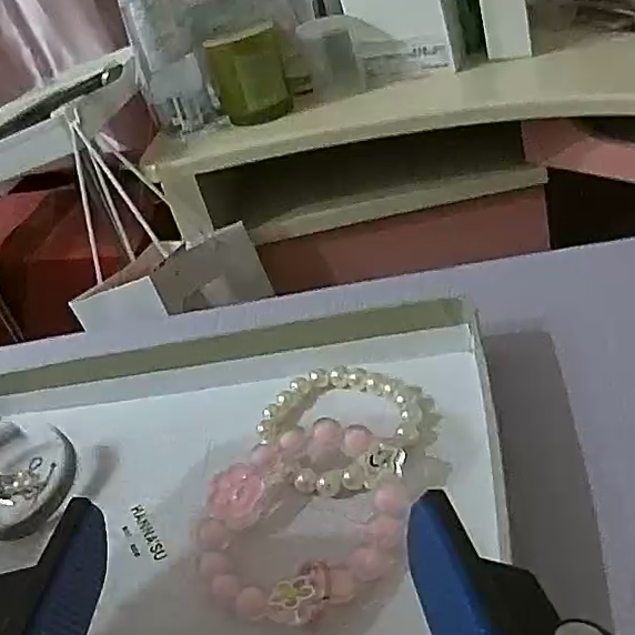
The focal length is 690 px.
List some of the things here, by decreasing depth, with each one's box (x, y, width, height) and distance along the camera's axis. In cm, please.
green glass candle: [204, 23, 89, 102]; 65.4 cm
white pearl bracelet: [256, 365, 174, 132]; 26.3 cm

